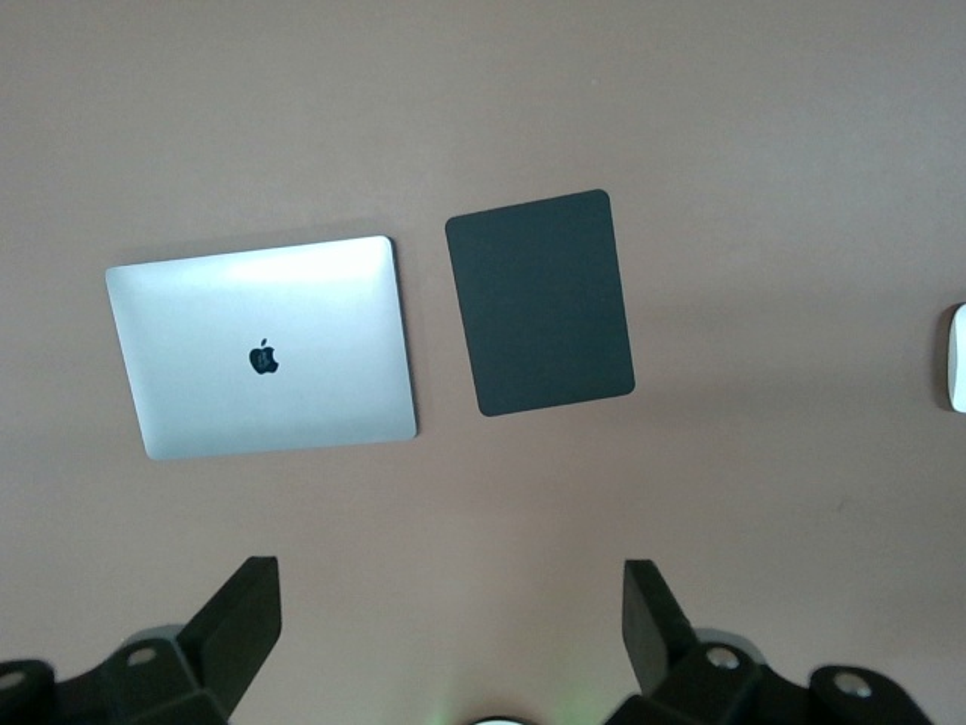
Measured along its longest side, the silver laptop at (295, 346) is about 30.5 cm.
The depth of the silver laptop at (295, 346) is 61.0 cm.
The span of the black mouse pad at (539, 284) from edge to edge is 16.2 cm.
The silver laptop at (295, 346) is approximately 21.0 cm in width.
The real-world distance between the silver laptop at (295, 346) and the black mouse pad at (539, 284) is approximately 26.2 cm.
